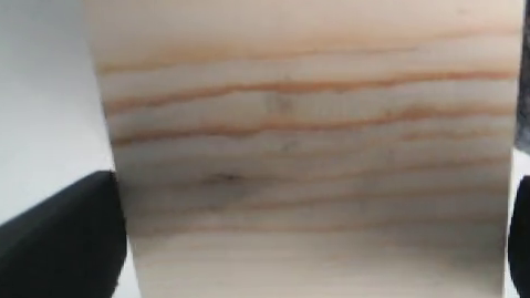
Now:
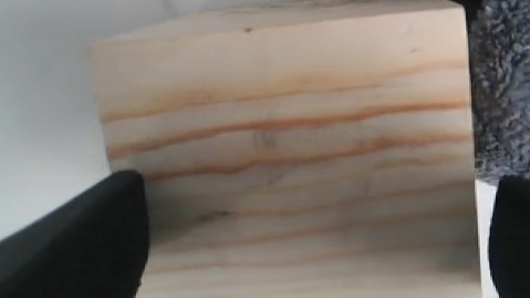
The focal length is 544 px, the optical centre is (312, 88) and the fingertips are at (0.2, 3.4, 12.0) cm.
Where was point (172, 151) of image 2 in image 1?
[176, 108]
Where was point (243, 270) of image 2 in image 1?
[249, 236]
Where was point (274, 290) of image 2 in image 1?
[282, 257]
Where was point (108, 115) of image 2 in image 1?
[105, 66]
